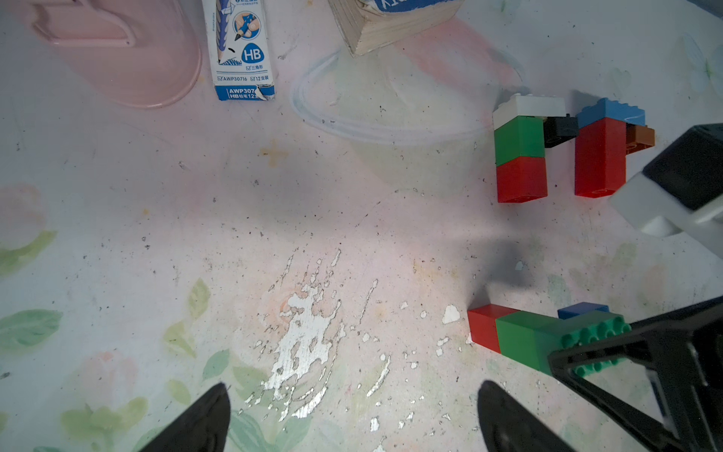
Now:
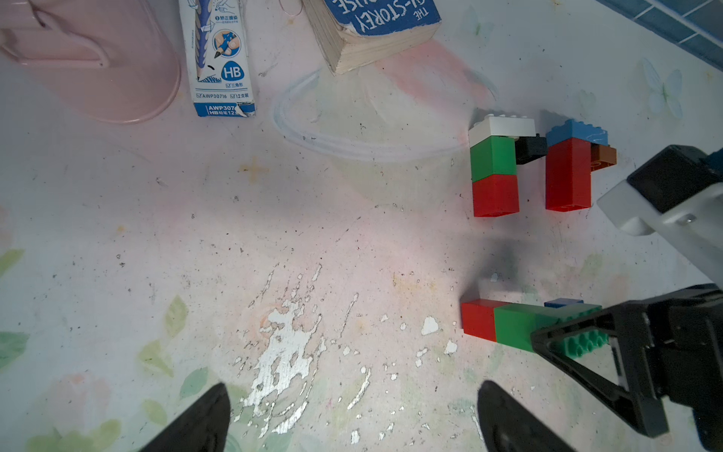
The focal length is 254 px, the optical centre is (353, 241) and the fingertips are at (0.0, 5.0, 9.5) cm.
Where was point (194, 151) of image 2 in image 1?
[215, 135]
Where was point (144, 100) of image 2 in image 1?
[167, 84]
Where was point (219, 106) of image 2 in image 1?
[239, 89]
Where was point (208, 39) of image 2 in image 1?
[229, 21]
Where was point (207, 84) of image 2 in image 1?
[228, 66]
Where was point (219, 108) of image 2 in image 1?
[240, 91]
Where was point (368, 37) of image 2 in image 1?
[390, 14]
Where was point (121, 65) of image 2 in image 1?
[146, 44]
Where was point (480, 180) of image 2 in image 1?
[505, 164]
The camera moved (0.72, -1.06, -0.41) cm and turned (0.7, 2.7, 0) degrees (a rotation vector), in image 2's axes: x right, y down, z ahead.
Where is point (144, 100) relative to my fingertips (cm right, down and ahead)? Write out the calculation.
Match in image 1: (167, 84)
Lens distortion: small
Corrected for the turn = (167, 84) rotated by (-0.7, -2.7, 0) degrees = (149, 83)
Parallax in y = 83 - 100 = -17 px
Pixels from centre = 83 - 241 = -158 px
Depth = (focal length * move down - pixels from centre * move ahead) / parallax = (254 * (-1.06) - (-158) * (-0.41)) / (-17) = (-269.24 - 64.78) / (-17) = -334.02 / (-17) = 19.6 cm
Right of the camera: about -16.1 cm
Down from the camera: about -10.2 cm
Offset = (right, down, depth) - fingertips = (-16.1, -10.2, 19.6) - (0.0, 5.0, 9.5) = (-16.1, -15.2, 10.1) cm
Between the fingers? no
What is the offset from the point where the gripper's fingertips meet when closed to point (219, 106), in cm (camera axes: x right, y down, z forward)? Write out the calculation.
Match in image 1: (239, 89)
Lens distortion: small
Corrected for the turn = (239, 89) rotated by (-0.7, -2.7, 0) degrees = (225, 90)
Parallax in y = 90 - 106 = -16 px
Pixels from centre = 90 - 241 = -151 px
Depth = (focal length * move down - pixels from centre * move ahead) / parallax = (254 * (-1.06) - (-151) * (-0.41)) / (-16) = (-269.24 - 61.91) / (-16) = -331.15 / (-16) = 20.7 cm
Right of the camera: about -10.9 cm
Down from the camera: about -10.4 cm
Offset = (right, down, depth) - fingertips = (-10.9, -10.4, 20.7) - (0.0, 5.0, 9.5) = (-10.9, -15.4, 11.2) cm
Between the fingers? no
